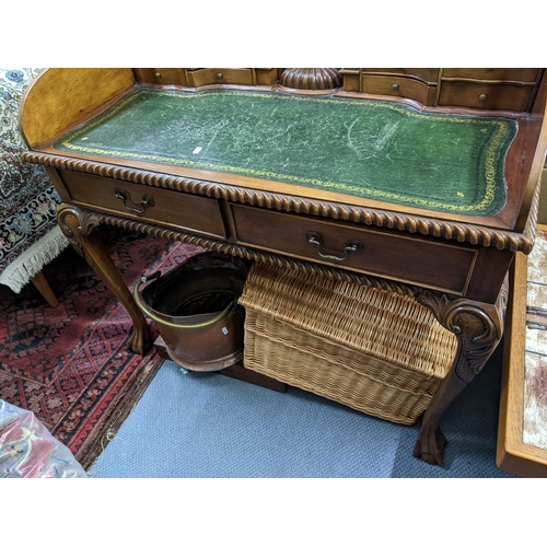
What's the claw foot at (431,447)'s width? Answer: 0.08 m
The copper coal bucket at (198,310) and the claw foot at (431,447): distance? Answer: 0.83 m
I'm about to grab the copper coal bucket. How wide is it? Answer: 0.35 m
